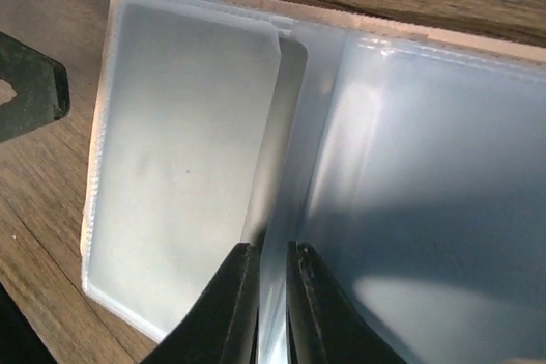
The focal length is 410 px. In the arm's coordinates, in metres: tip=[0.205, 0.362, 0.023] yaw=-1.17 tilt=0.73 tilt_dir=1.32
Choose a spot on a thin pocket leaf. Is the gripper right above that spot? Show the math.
Thin pocket leaf: at (278, 133)
Spot straight below the gripper: (272, 268)
Offset right in the image ≈ 0.004 m
Offset up in the image ≈ 0.032 m
Image right, in the arm's axes = (cos(yaw), sin(yaw)) = (cos(-1.17), sin(-1.17)) = (0.390, -0.921)
Image up, in the arm's axes = (-sin(yaw), cos(yaw)) = (0.921, 0.390)
Move = offset right * image right + offset up * image up = 0.004 * (0.390, -0.921) + 0.032 * (0.921, 0.390) = (0.031, 0.009) m
New position = tip + move = (0.205, 0.362) + (0.031, 0.009) = (0.236, 0.371) m
Length of the move = sqrt(0.031^2 + 0.009^2) = 0.032 m
Lined up (within 0.02 m)? 0.032 >= 0.02, so no
